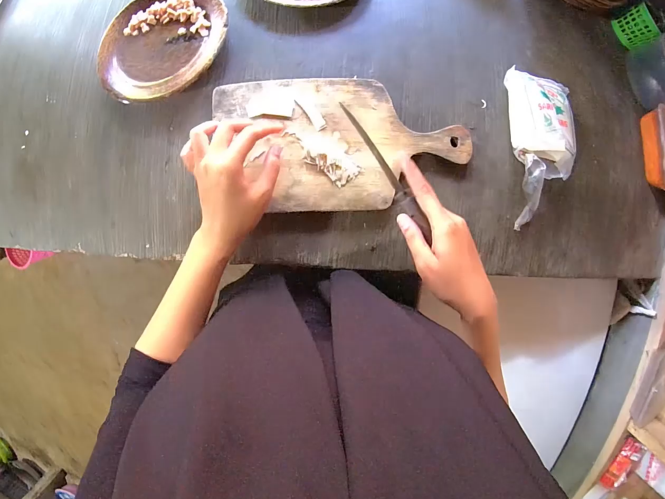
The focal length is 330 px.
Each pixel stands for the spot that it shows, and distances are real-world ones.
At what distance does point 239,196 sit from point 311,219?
0.363 feet

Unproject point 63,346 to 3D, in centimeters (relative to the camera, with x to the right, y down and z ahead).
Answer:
(-140.4, 52.9, 123.9)

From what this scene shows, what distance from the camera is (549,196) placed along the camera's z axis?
413mm

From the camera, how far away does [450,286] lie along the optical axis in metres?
0.291

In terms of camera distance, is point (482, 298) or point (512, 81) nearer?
point (482, 298)

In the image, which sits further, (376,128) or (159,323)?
(376,128)

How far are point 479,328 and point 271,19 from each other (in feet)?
1.461

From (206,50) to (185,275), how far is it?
0.910 ft

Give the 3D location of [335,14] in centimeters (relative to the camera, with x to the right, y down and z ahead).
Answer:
(1.4, -31.7, 35.8)

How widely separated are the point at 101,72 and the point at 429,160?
0.458 meters

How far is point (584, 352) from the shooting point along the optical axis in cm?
64.2

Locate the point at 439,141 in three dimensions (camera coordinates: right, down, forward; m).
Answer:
(0.133, -0.131, 0.371)

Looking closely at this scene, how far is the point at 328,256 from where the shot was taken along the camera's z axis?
0.396 meters

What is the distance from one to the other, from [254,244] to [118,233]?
193mm

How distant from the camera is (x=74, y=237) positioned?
36.4cm

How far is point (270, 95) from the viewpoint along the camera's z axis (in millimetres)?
349

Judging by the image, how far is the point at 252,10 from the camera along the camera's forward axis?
34.6cm

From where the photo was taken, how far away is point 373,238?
1.302 feet

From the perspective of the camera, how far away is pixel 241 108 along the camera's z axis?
0.348 meters

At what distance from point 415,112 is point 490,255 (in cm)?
21.4
